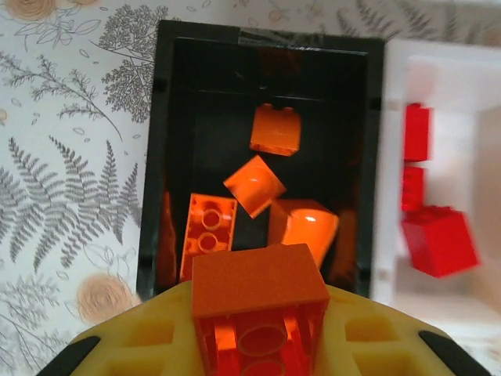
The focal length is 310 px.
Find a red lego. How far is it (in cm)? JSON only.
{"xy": [437, 234], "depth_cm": 20.2}
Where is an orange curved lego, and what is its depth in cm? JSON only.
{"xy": [298, 221], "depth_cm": 18.1}
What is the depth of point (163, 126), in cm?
15.5
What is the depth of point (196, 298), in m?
0.068
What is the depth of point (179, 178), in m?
0.190
